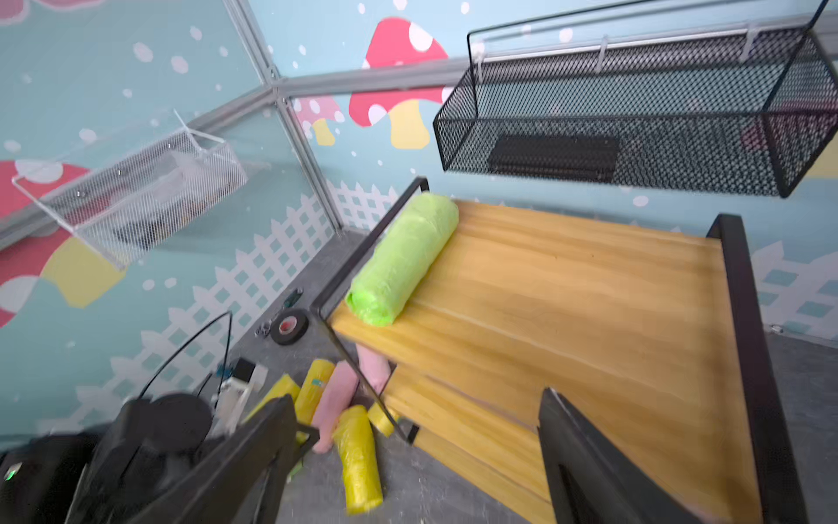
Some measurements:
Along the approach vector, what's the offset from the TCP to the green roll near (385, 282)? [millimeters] Roughly 142 mm.
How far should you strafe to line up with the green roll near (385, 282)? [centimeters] It's 2.4 cm to the left.
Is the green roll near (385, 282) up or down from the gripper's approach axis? It's down.
